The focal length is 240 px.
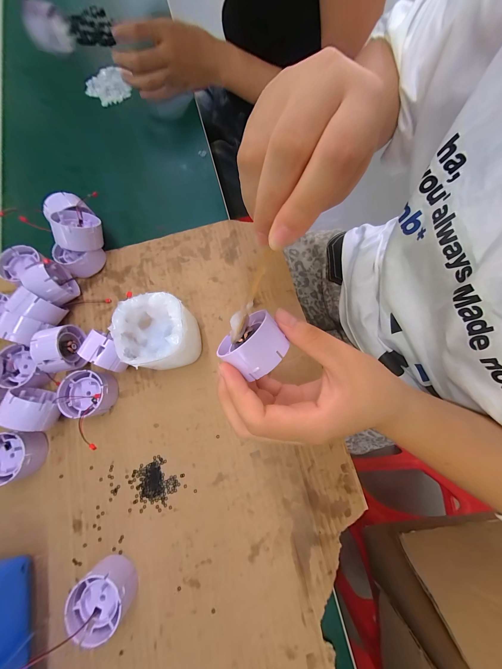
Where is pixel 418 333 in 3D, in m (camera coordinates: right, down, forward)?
(0.200, -0.001, 0.283)

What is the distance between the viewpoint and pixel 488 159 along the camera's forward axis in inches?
7.34

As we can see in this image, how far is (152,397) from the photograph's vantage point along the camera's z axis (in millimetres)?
254

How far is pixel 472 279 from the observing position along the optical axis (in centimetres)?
20.5

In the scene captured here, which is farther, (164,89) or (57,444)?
(164,89)

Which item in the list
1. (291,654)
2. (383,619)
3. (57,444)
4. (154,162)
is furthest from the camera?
(154,162)

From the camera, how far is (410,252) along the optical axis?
0.28 m

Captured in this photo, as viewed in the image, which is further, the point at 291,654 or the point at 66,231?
the point at 66,231

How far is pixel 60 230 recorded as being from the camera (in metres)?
0.24

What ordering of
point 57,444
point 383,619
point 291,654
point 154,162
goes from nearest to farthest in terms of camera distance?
point 291,654 < point 57,444 < point 383,619 < point 154,162

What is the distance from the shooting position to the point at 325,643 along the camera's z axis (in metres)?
0.20

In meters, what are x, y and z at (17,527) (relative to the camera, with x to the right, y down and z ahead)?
(-0.225, 0.186, 0.228)

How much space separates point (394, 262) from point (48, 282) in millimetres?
397

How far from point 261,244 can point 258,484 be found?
0.27 metres

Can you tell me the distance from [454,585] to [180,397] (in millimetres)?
356

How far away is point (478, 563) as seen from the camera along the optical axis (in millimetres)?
267

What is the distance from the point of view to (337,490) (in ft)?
0.76

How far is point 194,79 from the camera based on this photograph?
327 mm

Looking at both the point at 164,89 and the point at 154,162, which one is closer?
the point at 164,89

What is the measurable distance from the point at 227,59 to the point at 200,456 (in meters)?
0.51

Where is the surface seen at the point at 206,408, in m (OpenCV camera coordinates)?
(-0.047, 0.078, 0.248)

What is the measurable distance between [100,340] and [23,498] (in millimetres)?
175

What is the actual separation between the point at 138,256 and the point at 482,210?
1.131ft
